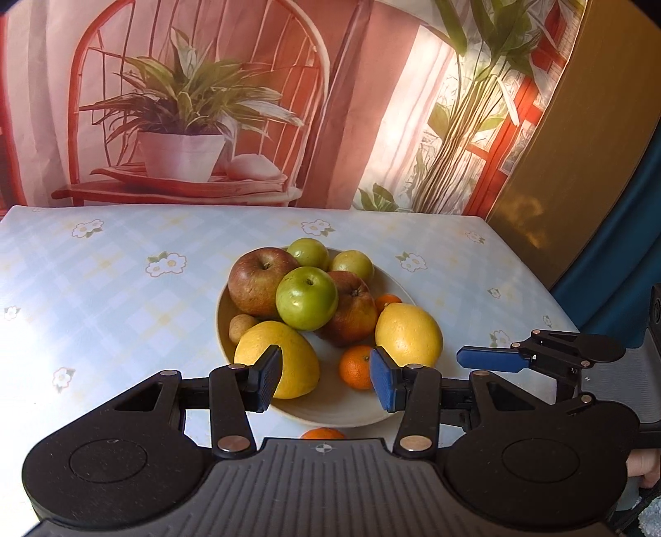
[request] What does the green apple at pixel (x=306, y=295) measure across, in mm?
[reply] roughly 44 millimeters
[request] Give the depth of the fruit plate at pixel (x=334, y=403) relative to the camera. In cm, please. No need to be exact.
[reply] The fruit plate at pixel (x=334, y=403) sits about 23 centimeters away.
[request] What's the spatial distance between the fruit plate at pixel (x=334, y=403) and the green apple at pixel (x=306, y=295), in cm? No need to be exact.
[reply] Roughly 10 centimeters.
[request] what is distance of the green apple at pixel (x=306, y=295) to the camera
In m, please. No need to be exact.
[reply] It's about 0.21 meters away.
